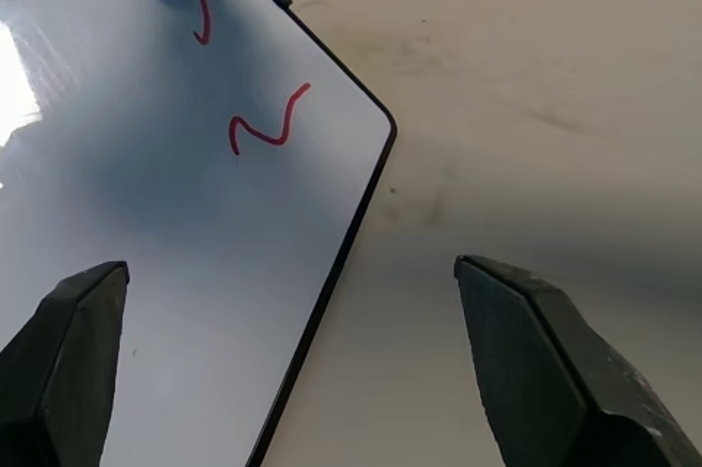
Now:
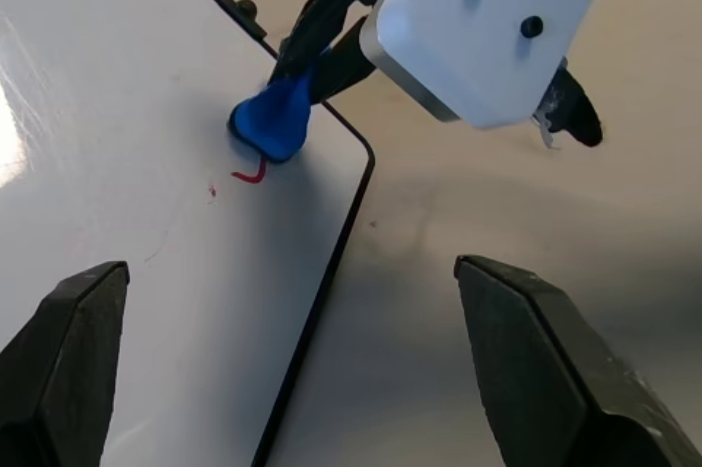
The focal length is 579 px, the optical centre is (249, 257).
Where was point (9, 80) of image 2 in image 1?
[26, 57]
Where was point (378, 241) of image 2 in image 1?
[397, 208]
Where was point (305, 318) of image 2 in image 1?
[325, 291]
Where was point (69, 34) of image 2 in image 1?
[84, 8]
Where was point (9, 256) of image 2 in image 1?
[31, 233]
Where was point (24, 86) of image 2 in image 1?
[41, 63]
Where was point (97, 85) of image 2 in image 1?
[113, 59]
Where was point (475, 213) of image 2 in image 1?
[497, 183]
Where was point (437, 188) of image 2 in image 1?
[458, 158]
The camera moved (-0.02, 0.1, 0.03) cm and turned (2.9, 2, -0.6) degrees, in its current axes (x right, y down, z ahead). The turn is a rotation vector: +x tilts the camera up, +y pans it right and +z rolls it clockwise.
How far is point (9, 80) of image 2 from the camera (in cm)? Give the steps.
Match in image 1: (26, 57)
Lens distortion: small
Without the rotation = (26, 57) rotated by (-2.9, -2, 0.6) degrees = (8, 84)
Parallax in y = 84 − 80 = 4 px, too small to triangulate
Estimated depth ≈ 19.7 cm
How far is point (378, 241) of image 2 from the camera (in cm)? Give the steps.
Match in image 1: (397, 208)
Lens distortion: small
Without the rotation = (397, 208) rotated by (-2.9, -2, 0.6) degrees = (376, 239)
Parallax in x = 376 − 378 = -2 px, too small to triangulate
Estimated depth ≈ 27.9 cm
